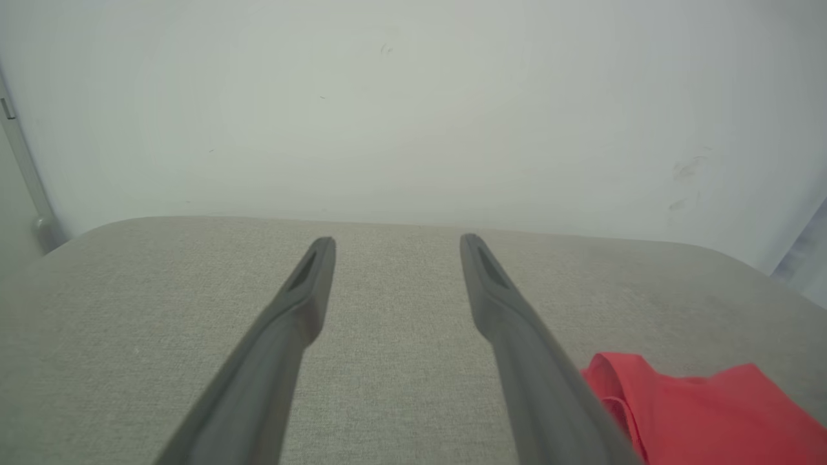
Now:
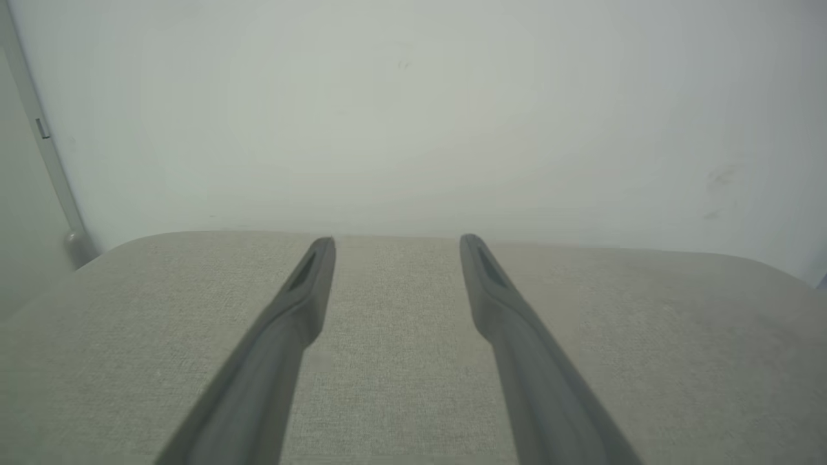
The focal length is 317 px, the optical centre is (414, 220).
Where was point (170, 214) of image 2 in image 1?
[143, 199]
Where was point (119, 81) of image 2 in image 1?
[90, 60]
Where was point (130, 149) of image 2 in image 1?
[101, 131]
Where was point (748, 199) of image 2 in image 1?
[709, 192]
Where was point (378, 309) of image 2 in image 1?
[356, 289]
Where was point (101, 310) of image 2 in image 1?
[75, 291]
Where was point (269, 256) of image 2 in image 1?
[247, 240]
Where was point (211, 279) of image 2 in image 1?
[188, 262]
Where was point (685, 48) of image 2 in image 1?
[654, 46]
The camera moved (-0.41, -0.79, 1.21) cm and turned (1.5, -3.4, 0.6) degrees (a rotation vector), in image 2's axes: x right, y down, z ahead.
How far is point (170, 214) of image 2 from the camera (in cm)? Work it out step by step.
In image 1: (143, 199)
Lens distortion: too large to triangulate
Depth by eye ≈ 63.7 cm
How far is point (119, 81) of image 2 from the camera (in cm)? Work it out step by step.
In image 1: (90, 60)
Lens distortion: too large to triangulate
Depth by eye ≈ 52.2 cm
